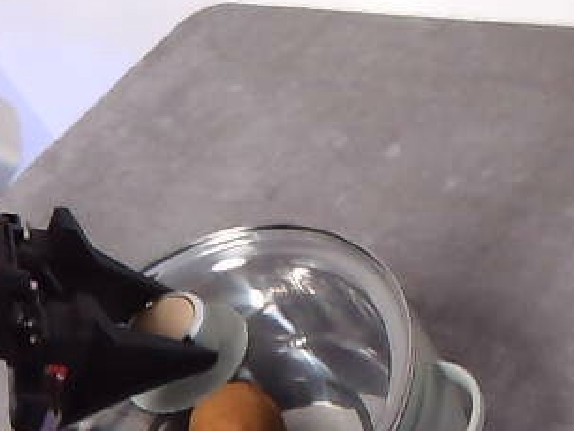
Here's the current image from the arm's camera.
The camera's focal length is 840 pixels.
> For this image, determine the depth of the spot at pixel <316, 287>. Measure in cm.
53.1 centimeters.
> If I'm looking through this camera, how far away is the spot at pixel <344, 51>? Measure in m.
0.931 meters.
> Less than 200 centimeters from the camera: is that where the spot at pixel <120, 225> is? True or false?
True.
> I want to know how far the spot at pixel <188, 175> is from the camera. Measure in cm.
87.0 centimeters.
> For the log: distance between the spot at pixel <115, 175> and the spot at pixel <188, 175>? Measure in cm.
9.2 centimeters.
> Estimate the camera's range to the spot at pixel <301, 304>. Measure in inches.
21.5 inches.
